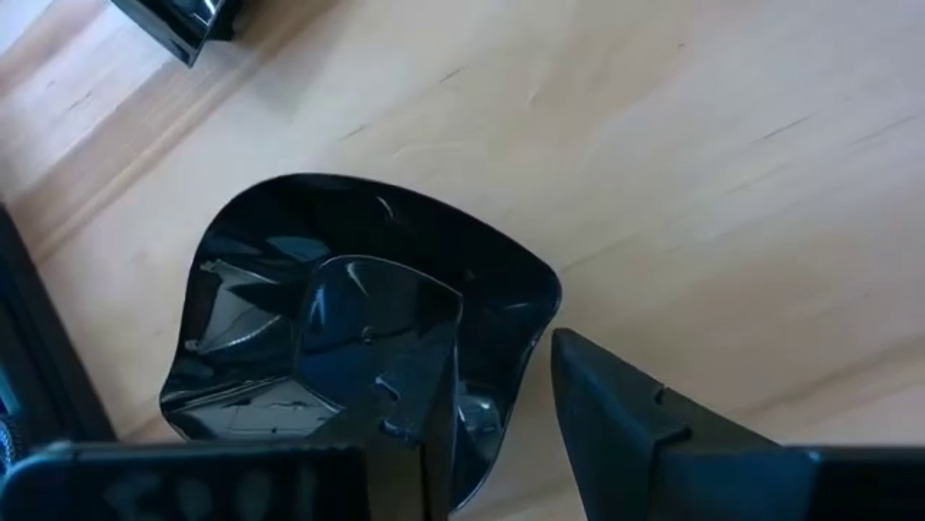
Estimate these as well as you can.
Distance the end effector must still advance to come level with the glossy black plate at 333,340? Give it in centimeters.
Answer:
Looks like 0.8 cm.
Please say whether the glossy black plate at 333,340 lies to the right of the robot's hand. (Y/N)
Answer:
N
